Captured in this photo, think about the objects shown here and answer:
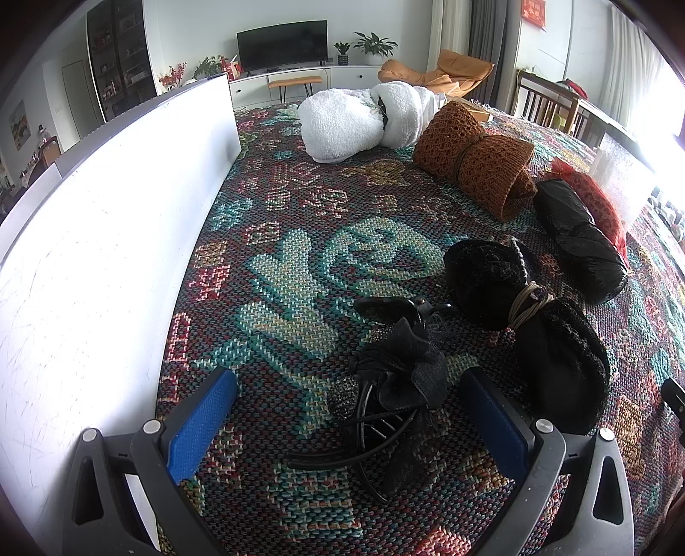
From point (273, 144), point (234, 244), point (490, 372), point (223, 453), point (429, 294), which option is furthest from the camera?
point (273, 144)

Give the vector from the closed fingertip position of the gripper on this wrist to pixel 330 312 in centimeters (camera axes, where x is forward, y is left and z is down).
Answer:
(0.1, 0.8, -2.6)

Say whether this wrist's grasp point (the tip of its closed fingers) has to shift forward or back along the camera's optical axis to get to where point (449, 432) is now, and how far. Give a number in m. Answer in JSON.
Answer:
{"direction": "back", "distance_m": 0.035}

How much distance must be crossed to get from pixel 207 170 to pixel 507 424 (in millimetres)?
247

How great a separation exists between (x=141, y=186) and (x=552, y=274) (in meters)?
0.259

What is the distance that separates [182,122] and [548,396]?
0.254 meters

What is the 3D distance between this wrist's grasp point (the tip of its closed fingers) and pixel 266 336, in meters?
0.042

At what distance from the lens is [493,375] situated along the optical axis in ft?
0.362

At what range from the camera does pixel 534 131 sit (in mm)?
391

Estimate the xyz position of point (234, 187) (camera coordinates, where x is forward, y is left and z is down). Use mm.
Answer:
(205, 99, -94)

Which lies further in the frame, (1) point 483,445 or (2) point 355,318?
(2) point 355,318

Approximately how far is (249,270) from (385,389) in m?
0.104

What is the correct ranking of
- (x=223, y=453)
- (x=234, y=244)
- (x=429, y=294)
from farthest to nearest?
(x=234, y=244) → (x=429, y=294) → (x=223, y=453)

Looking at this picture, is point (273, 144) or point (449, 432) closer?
point (449, 432)

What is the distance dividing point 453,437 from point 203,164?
0.241 metres

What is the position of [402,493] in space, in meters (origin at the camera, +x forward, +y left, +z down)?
(0.082, -0.022, 0.080)

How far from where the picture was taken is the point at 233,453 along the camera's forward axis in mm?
89

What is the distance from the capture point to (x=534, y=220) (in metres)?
0.183

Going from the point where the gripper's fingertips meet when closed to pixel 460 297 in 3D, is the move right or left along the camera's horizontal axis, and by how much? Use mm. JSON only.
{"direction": "right", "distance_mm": 56}

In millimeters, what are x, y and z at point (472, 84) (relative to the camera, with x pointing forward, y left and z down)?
(1394, -980, -1637)

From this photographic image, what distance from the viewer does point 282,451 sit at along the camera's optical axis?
0.300 feet

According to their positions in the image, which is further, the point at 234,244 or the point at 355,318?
the point at 234,244

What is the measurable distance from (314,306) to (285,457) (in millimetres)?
74

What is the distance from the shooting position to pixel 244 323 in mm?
127

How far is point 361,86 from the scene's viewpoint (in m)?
2.012

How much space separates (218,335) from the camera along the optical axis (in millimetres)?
123

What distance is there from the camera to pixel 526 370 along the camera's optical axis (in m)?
0.097
